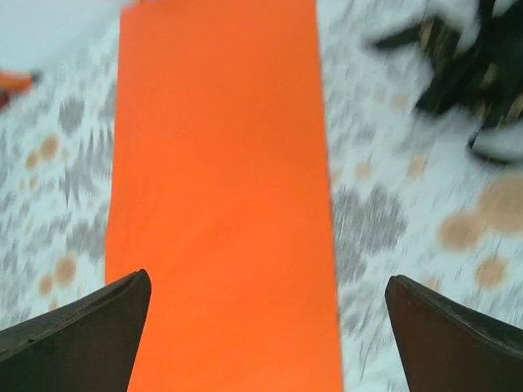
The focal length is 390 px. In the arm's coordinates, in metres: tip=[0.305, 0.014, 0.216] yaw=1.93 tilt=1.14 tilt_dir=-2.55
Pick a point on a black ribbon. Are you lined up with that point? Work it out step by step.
Black ribbon: pixel (501, 80)
Where the gripper would land if lowered straight down: (378, 302)
Offset right in the picture ≈ 0.107 m
Offset up in the picture ≈ 0.161 m
Picture right, in the arm's axes = (cos(yaw), sin(yaw)) = (cos(1.93), sin(1.93)) = (-0.352, 0.936)
Picture up, in the arm's axes = (-sin(yaw), cos(yaw)) = (-0.936, -0.352)
Move = offset right · picture right + offset up · picture up = 0.107 · (-0.352, 0.936) + 0.161 · (-0.936, -0.352) = (-0.188, 0.043) m
Target = tip + move = (0.305, 0.014) + (-0.188, 0.043) = (0.117, 0.057) m
Distance to move = √((-0.188)² + 0.043²) = 0.193 m
Lined up (within 0.02 m)? 0.193 ≥ 0.02, so no
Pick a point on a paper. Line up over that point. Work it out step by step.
Paper: pixel (220, 243)
Where the gripper would land if lowered straight down: (378, 302)
Offset right in the picture ≈ -0.158 m
Offset up in the picture ≈ 0.062 m
Picture right, in the arm's axes = (cos(yaw), sin(yaw)) = (cos(1.93), sin(1.93)) = (-0.352, 0.936)
Picture up, in the arm's axes = (-sin(yaw), cos(yaw)) = (-0.936, -0.352)
Move = offset right · picture right + offset up · picture up = -0.158 · (-0.352, 0.936) + 0.062 · (-0.936, -0.352) = (-0.002, -0.170) m
Target = tip + move = (0.305, 0.014) + (-0.002, -0.170) = (0.303, -0.156) m
Distance to move = √((-0.002)² + (-0.170)²) = 0.170 m
Lined up before the move (within 0.02 m)? 0.170 ≥ 0.02, so no
